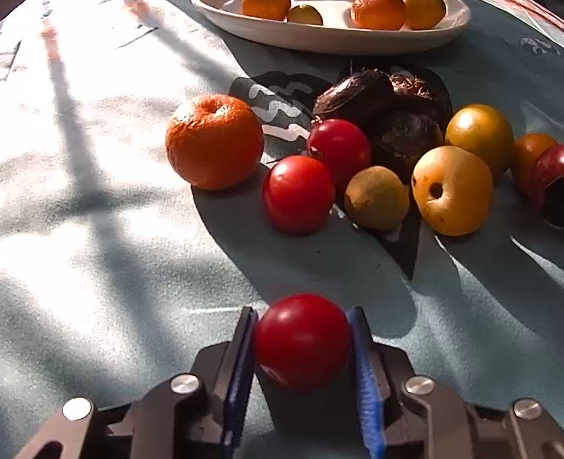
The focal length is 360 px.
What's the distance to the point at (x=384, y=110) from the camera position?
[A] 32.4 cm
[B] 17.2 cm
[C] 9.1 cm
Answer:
[B] 17.2 cm
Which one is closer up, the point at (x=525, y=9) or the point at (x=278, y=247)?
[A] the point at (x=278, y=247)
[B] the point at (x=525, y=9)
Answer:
[A] the point at (x=278, y=247)
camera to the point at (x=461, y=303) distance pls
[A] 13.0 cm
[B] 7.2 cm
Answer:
[A] 13.0 cm
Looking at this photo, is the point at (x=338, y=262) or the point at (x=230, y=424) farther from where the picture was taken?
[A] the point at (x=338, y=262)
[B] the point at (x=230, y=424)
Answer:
[A] the point at (x=338, y=262)
